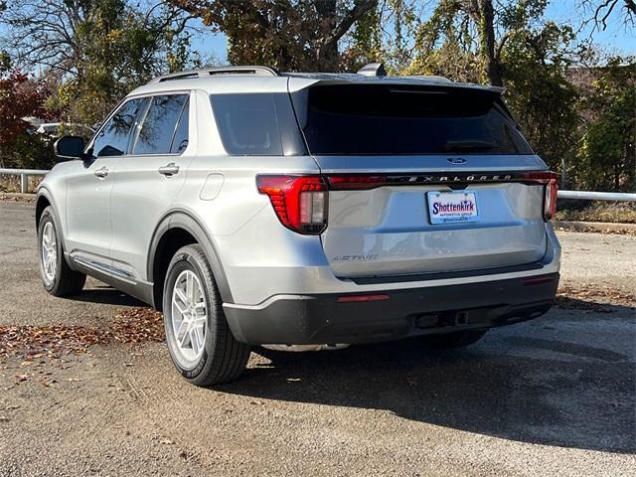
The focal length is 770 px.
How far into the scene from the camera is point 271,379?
187 inches

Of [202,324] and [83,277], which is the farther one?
[83,277]

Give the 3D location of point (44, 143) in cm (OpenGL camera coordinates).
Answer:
(-753, 261, -2112)

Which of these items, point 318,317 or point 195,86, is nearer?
point 318,317

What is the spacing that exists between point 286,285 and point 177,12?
17.4 m

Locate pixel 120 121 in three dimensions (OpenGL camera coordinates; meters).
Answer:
(-1.54, 0.91, -5.98)

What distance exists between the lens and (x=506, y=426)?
4.03 metres

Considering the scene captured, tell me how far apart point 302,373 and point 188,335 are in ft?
2.52

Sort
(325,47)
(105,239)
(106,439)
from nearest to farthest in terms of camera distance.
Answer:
(106,439) → (105,239) → (325,47)

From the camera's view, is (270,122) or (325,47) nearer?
(270,122)

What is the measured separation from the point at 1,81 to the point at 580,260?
55.4 feet

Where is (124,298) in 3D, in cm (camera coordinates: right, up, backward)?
(-178, -55, -705)

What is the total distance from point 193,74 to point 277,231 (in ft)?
6.34

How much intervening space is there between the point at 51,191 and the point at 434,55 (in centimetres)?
1166

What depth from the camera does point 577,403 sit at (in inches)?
173

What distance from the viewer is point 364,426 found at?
4.02 meters

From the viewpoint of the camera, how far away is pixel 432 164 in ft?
13.5

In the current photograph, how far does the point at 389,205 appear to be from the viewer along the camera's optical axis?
397cm

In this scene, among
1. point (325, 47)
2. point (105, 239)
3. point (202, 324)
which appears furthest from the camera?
point (325, 47)

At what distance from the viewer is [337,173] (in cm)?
387

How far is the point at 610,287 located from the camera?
7.78m

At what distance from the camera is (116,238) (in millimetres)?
5512

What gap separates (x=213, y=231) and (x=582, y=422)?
2.25m
